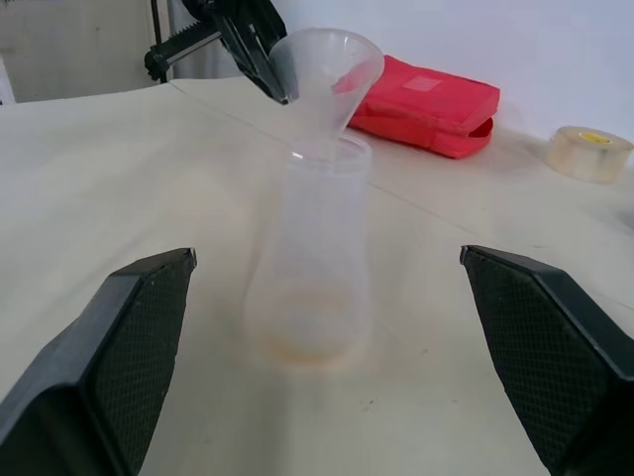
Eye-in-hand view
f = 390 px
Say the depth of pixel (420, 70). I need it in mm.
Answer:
The depth is 735 mm.
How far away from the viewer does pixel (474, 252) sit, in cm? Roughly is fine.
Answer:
10 cm.
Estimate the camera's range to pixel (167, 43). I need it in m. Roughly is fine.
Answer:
Its depth is about 0.26 m.
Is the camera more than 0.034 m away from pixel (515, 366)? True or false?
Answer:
true
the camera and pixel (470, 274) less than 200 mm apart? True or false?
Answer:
true
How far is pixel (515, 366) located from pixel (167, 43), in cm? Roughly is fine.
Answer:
About 28 cm.
